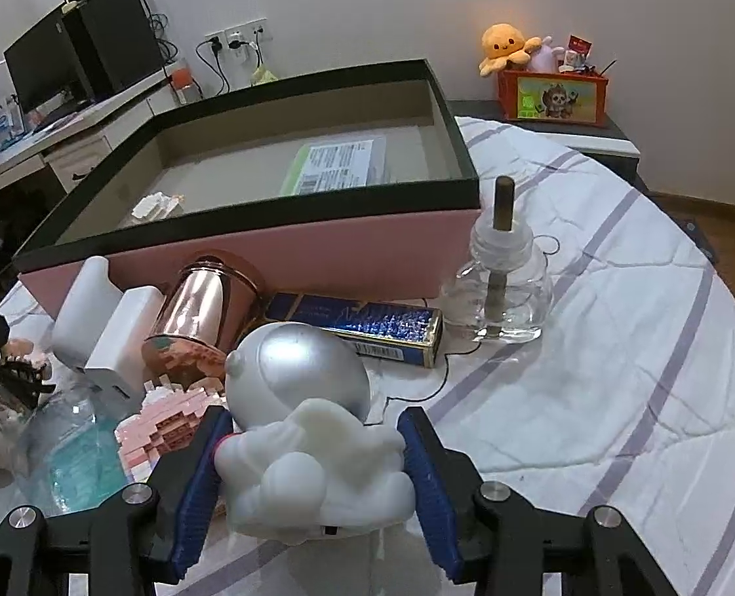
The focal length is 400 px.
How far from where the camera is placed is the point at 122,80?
1.007m

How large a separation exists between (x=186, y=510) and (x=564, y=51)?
1.363 m

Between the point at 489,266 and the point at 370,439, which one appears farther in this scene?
the point at 489,266

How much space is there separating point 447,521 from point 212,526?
3.81 inches

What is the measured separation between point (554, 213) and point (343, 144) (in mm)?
135

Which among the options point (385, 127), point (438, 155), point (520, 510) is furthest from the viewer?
point (385, 127)

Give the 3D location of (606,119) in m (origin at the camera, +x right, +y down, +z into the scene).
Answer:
(0.790, -0.573, 1.049)

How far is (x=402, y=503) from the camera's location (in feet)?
0.286

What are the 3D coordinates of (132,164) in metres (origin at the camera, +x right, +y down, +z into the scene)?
(-0.215, -0.129, 0.318)

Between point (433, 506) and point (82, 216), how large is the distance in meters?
0.316

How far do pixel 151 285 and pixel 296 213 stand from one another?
80 millimetres

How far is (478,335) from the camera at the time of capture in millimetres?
168

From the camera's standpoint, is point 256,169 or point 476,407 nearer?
point 476,407

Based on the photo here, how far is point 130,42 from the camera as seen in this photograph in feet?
3.262

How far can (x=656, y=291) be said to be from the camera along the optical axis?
6.54 inches

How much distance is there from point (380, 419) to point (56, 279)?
207 mm

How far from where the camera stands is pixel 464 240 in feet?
0.540

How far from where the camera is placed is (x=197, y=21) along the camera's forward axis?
1118 millimetres

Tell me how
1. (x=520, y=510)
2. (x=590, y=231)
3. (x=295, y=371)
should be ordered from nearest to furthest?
(x=520, y=510), (x=295, y=371), (x=590, y=231)

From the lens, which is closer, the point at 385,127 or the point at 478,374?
the point at 478,374

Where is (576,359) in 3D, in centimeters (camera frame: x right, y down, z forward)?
(8.7, 2.4, 15.0)

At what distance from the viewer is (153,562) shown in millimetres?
52

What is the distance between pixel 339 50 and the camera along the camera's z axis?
3.893 feet
